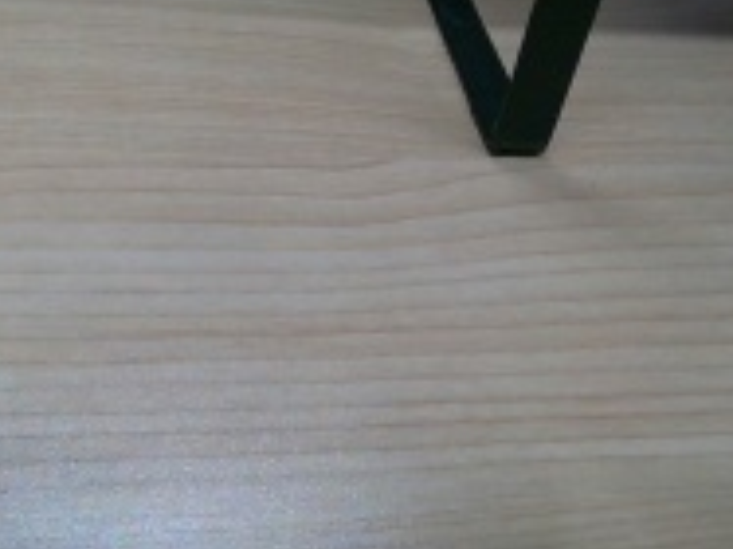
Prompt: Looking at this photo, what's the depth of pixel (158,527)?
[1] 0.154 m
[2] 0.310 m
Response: 1

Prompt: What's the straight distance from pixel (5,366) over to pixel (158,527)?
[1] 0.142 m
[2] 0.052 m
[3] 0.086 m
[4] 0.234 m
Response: 2

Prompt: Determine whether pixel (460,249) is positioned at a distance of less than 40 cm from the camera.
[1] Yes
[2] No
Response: 1

